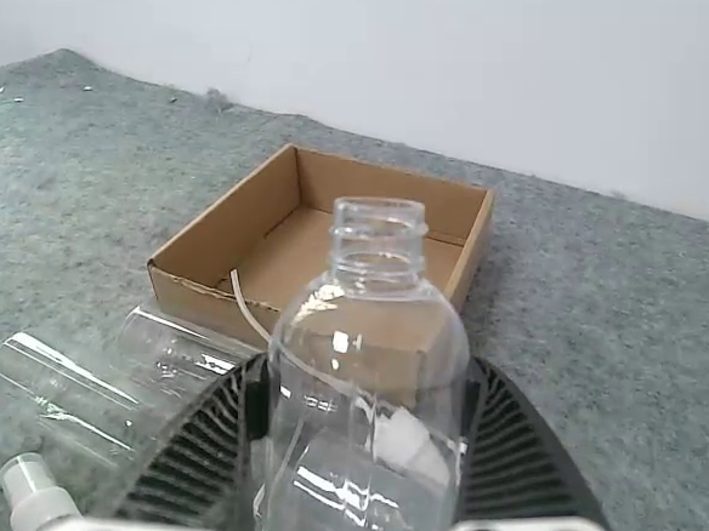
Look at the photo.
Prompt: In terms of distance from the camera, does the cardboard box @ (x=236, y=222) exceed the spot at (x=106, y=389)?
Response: yes

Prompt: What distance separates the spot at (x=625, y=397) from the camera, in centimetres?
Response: 28.7

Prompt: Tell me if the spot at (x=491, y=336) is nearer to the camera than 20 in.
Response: yes

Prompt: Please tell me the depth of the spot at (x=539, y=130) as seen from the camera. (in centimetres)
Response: 44.5

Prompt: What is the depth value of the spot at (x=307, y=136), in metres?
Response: 0.520

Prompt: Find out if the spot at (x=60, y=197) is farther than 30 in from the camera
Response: no

